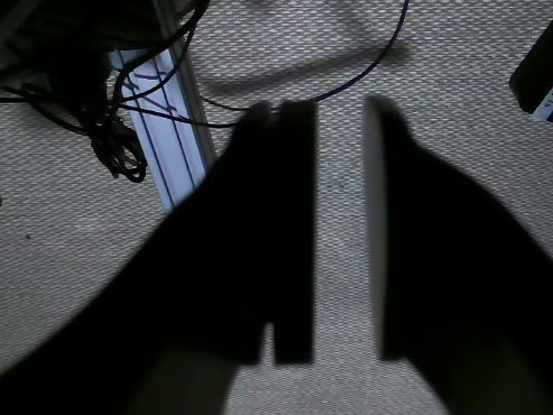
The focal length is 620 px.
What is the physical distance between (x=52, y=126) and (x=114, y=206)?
0.132 m

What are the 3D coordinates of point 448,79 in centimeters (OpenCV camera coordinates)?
(18.9, -14.1, 65.2)

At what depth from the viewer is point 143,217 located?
0.822 metres

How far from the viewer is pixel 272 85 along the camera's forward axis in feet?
2.232

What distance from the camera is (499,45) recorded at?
0.629 meters

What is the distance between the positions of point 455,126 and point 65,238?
0.526 metres

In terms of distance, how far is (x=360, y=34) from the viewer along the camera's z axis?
2.097ft

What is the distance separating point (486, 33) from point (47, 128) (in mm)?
513

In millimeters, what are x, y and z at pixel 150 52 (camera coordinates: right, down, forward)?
(-124, -156, 618)

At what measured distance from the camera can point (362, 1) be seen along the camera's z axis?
0.617 meters

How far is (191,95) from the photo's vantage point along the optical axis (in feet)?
2.220

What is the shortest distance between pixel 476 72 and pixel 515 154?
12.1 cm

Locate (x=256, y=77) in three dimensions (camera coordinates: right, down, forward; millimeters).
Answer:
(-21, -144, 674)

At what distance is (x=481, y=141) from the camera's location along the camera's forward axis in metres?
0.697

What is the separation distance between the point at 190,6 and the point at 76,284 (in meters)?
0.458

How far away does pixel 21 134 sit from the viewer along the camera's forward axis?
0.754 metres

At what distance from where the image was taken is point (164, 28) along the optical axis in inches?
24.04

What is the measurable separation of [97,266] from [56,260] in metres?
0.053
